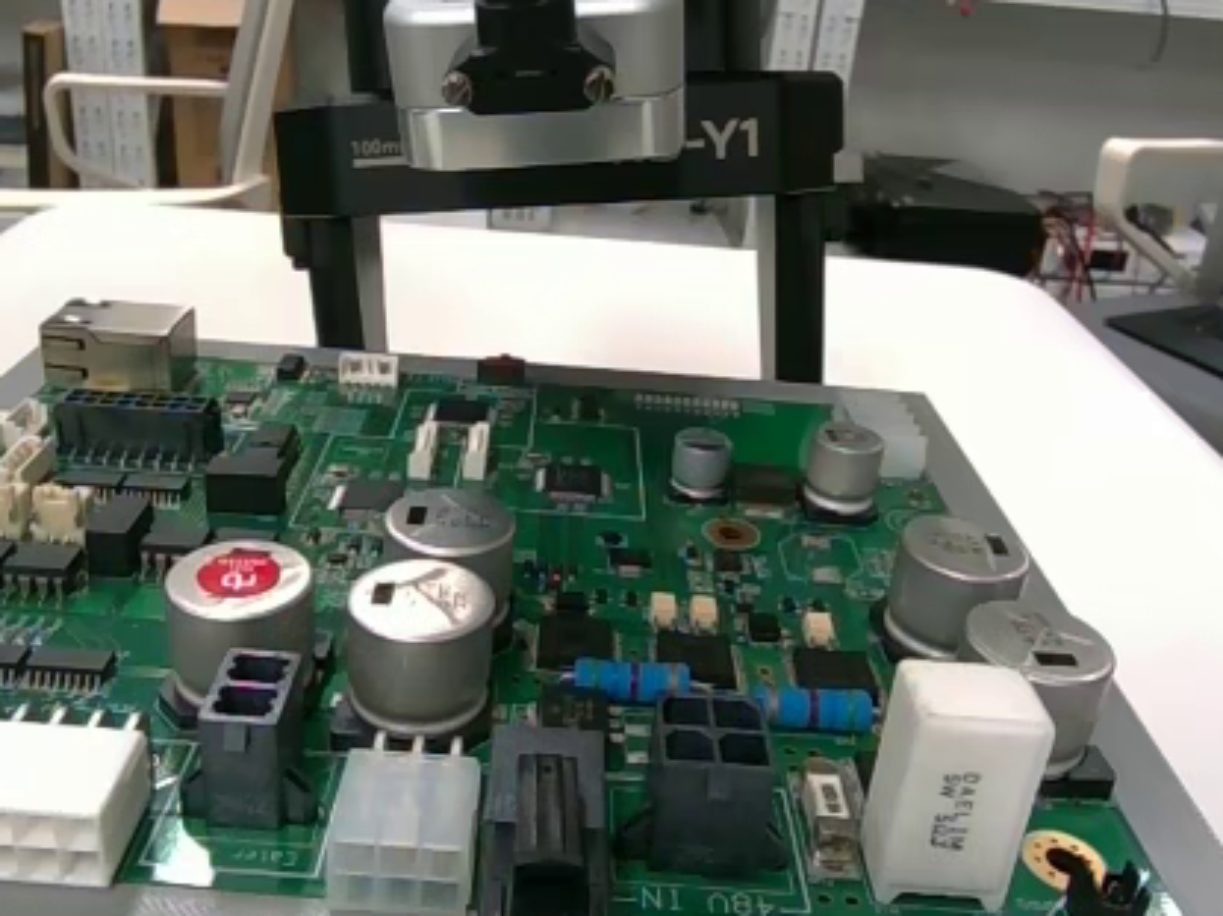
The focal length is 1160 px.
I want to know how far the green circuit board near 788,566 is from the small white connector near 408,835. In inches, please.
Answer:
Approximately 3.5 in.
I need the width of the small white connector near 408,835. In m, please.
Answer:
Approximately 0.015 m.
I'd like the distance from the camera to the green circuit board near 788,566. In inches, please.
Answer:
Approximately 7.4 in.
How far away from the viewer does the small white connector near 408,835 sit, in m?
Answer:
Approximately 0.118 m.
